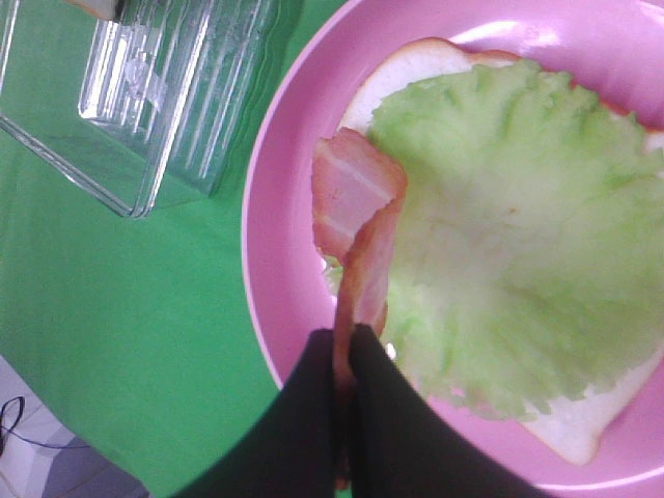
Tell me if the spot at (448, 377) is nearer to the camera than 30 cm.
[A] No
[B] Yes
[B]
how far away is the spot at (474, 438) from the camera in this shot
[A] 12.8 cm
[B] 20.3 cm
[B]
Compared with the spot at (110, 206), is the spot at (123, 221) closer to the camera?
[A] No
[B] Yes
[A]
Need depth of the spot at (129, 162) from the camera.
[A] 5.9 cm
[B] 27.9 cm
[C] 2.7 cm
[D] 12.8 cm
[B]
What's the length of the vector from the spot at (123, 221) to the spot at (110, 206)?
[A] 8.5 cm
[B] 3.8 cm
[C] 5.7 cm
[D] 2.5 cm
[A]
